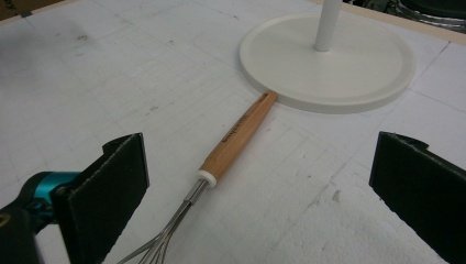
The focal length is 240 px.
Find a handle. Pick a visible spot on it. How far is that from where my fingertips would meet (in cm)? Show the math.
Where the fingertips would meet: at (251, 145), depth ≈ 11.2 cm
Handle: at (225, 152), depth ≈ 19.5 cm
Forward = object depth − fingertip depth = 19.5 − 11.2 = 8.3 cm
Right of the fingertips ≈ -1.4 cm
Down from the fingertips ≈ 1.0 cm
Total distance = √(forward² + right² + down²) = √(8.3² + (-1.4)² + 1.0²) = 8.5 cm
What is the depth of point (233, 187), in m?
0.193
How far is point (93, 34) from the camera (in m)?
0.393
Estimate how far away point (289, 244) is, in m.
0.162
